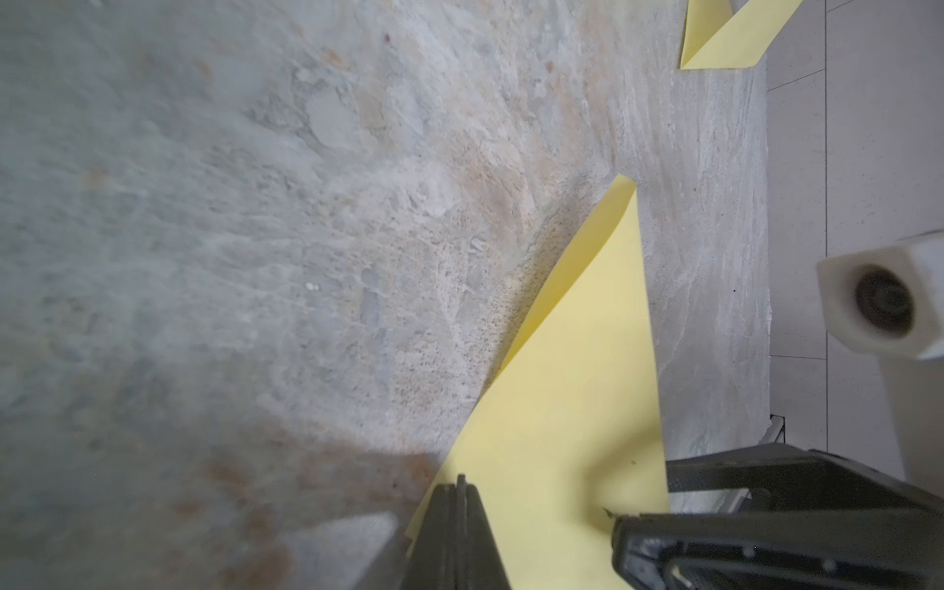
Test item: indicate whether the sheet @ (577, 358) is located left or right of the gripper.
Right.
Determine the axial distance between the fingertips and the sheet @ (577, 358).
3.4cm.
